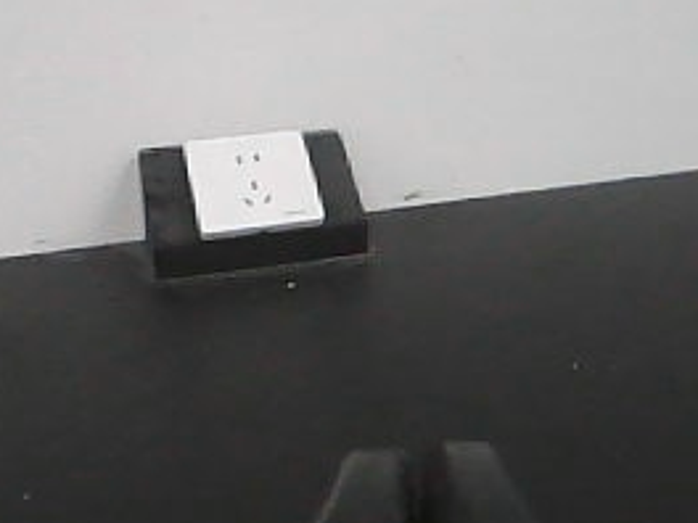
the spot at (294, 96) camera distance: 94.3 centimeters
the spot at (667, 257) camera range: 85.1 centimeters
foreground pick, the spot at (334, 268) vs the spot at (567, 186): the spot at (334, 268)
